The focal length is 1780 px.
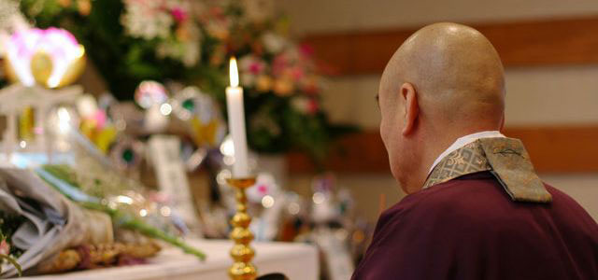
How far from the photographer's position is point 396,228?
2.14 m

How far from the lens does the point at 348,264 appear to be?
569 centimetres

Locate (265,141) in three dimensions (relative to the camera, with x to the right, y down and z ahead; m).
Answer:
(-0.12, 0.00, 6.21)

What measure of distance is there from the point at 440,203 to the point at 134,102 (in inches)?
130

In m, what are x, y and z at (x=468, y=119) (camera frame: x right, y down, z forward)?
(0.22, -0.03, 2.32)

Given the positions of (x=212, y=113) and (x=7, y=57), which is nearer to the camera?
(x=7, y=57)

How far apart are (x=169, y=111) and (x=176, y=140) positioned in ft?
0.61

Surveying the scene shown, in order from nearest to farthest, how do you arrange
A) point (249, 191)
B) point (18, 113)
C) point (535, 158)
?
point (18, 113)
point (249, 191)
point (535, 158)

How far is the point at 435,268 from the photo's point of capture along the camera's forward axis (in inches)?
81.8

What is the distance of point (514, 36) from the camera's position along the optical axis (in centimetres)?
758

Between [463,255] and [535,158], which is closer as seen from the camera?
[463,255]

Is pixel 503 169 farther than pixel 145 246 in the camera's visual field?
No

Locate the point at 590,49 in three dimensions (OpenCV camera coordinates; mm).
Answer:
(1211, -374, 7390)

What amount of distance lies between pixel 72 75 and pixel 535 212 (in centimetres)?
206

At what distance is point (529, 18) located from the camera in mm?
7554

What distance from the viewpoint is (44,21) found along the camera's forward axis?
4.70 meters

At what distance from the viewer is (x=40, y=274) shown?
279 cm

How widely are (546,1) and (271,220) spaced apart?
2.94 m

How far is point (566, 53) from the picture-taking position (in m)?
7.47

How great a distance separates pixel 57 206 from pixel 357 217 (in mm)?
4144

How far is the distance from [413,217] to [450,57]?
0.92ft

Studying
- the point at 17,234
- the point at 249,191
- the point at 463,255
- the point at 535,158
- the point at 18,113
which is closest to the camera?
the point at 463,255

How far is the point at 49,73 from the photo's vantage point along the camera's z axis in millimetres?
3898
